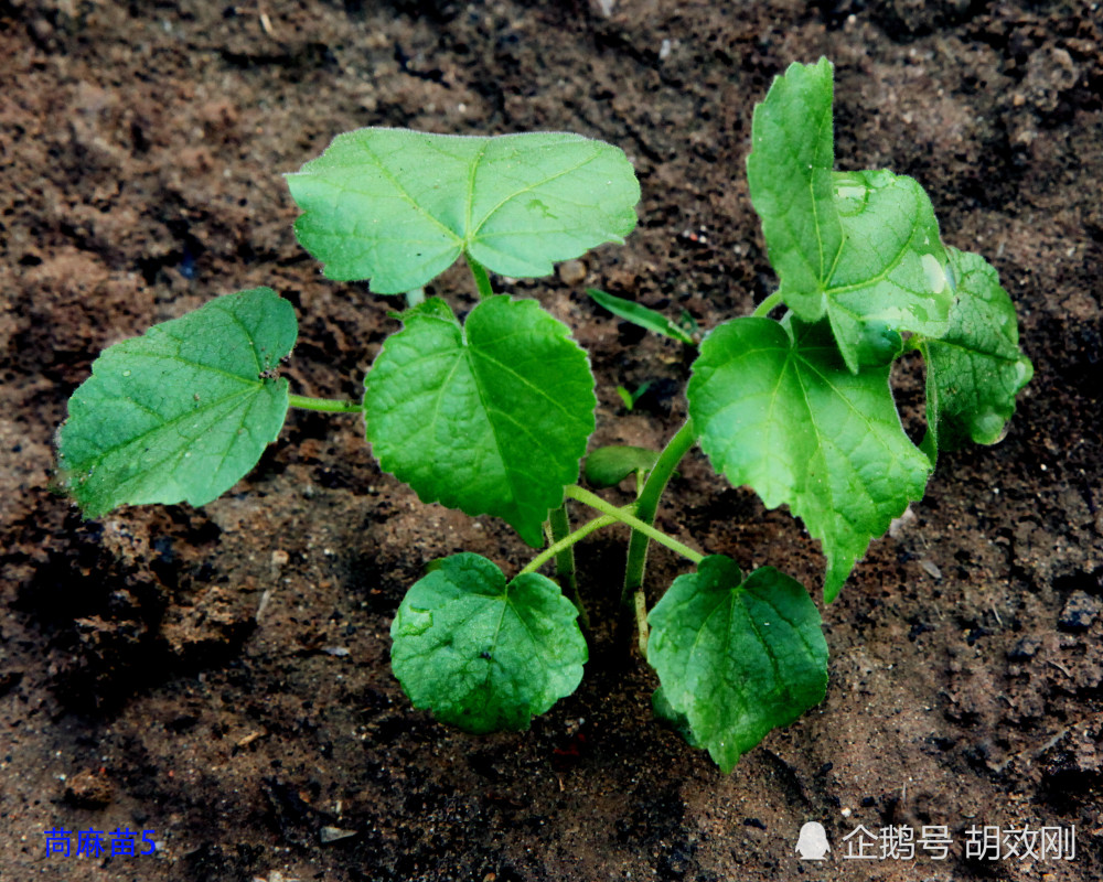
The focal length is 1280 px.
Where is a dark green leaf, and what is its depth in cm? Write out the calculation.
Position in the image: (179, 407)
Endpoints: (73, 493), (293, 314)
Size in pixels = √((293 - 73)² + (493 - 314)²) = 284 px
Real size ≈ 4.0 cm
Depth = focal length × real size / size in pixels = 1280 × 4.0 / 284 = 18.0 cm
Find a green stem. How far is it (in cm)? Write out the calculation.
Position in the image: (652, 507)
Endpoints: (623, 602), (687, 419)
Size in pixels = √((687 - 623)² + (602 - 419)²) = 194 px
Real size ≈ 2.9 cm
Depth = focal length × real size / size in pixels = 1280 × 2.9 / 194 = 19.1 cm
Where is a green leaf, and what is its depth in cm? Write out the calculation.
Position in the image: (459, 202)
Endpoints: (303, 212), (638, 192)
Size in pixels = √((638 - 303)² + (212 - 192)²) = 336 px
Real size ≈ 4.7 cm
Depth = focal length × real size / size in pixels = 1280 × 4.7 / 336 = 17.9 cm
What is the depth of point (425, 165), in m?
0.19
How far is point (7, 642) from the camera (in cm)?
22.6
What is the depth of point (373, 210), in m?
0.18
